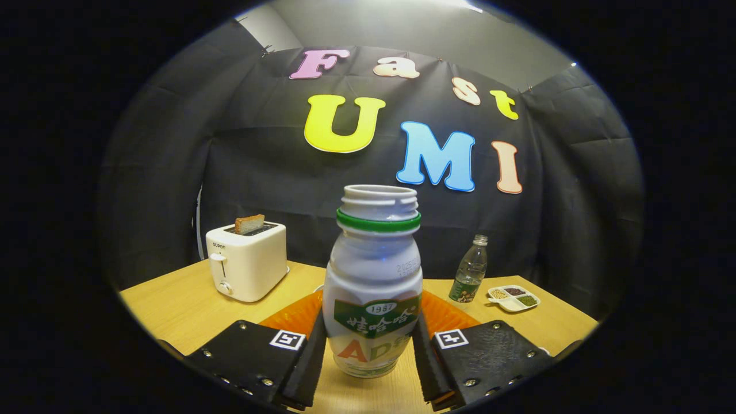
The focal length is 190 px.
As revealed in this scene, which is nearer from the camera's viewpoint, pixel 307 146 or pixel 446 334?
pixel 446 334

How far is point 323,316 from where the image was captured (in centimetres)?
9.8

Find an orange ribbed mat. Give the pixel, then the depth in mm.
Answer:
[445, 316], 92 mm

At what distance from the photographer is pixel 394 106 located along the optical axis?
0.638 metres

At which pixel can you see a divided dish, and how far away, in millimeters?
(513, 298), 359 millimeters

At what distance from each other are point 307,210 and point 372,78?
2.323 ft

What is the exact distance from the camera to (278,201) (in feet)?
1.984

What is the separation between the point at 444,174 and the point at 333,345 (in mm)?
696

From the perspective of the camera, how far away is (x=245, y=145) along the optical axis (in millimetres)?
575

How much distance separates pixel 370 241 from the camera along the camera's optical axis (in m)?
0.082

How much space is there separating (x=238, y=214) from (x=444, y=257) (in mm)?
816

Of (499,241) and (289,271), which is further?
(499,241)

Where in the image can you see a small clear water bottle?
[470,277]

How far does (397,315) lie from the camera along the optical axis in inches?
3.28

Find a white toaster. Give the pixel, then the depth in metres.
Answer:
[247,261], 0.272 metres

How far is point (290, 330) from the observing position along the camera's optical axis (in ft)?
0.245

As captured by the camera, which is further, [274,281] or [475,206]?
[475,206]

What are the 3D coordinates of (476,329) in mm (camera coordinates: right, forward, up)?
(51, 65, -65)

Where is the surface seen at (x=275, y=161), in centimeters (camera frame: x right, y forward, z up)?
(-35.7, 59.5, 22.1)

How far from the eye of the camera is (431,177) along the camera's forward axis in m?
0.659

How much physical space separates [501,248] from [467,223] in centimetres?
24.0
